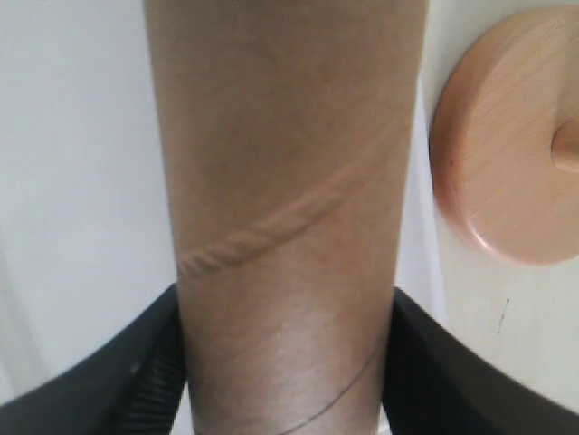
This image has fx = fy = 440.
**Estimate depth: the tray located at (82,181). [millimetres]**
179 mm

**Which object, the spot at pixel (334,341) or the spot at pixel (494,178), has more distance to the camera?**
the spot at pixel (494,178)

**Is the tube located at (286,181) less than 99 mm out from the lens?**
yes

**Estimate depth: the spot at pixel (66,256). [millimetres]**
182 mm

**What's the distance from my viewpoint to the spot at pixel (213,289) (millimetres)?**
86 mm

